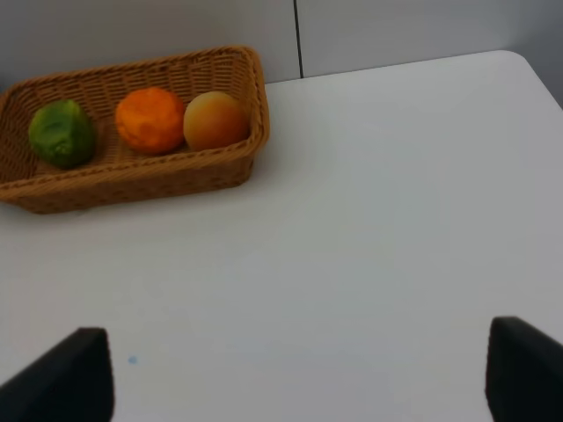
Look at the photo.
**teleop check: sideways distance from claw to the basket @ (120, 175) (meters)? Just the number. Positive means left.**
0.151

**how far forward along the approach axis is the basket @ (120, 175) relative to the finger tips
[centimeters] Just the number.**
36.7

